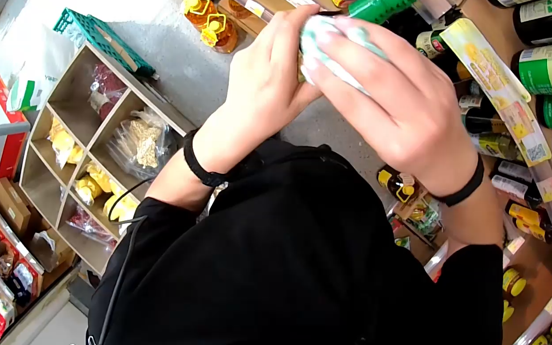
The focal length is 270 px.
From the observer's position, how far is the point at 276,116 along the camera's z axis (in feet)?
0.89

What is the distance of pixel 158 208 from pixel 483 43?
493 millimetres

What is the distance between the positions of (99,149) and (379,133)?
3.185ft

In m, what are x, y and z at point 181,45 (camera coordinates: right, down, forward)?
(-0.578, -0.751, 1.446)

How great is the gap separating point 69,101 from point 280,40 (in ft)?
3.44

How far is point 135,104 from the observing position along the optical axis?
0.91 m

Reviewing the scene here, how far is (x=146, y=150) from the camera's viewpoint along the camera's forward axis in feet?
3.07

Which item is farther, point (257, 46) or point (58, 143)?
point (58, 143)

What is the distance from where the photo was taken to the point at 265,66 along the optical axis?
0.24m

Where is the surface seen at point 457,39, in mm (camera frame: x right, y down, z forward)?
(245, -170, 274)

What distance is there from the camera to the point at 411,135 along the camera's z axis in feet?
0.53

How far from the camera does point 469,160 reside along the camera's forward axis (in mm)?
210

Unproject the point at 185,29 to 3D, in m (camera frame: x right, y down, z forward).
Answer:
(-0.556, -0.847, 1.423)

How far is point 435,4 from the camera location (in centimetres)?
25.6

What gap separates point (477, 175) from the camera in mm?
230

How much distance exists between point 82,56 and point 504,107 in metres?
1.27

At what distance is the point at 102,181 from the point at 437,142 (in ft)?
3.48

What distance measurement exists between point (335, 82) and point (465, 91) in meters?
0.62

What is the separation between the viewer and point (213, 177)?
13.82 inches
